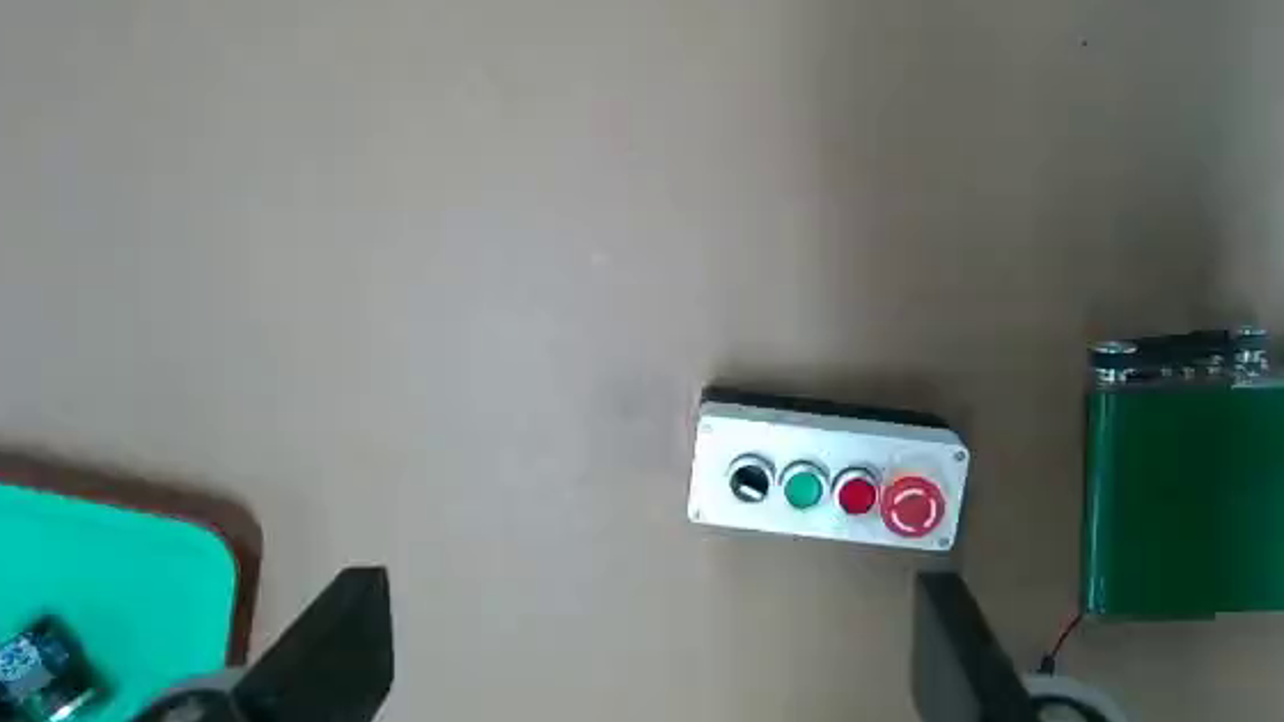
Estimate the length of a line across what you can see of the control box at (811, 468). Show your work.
Physical size ≈ 16.9 cm
Opposite edges: (695, 455), (964, 486)
Size in the image = √((964 − 695)² + (486 − 455)²) = 271 px
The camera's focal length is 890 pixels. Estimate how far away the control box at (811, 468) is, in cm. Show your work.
Depth = focal length × physical size / size in the image = 890 × 16.9 / 271 = 55.5 cm
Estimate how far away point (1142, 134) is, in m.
0.585
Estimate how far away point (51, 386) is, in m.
0.620
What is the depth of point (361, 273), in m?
0.606
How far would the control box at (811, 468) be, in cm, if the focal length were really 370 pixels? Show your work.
Depth = focal length × physical size / size in the image = 370 × 16.9 / 271 = 23.1 cm
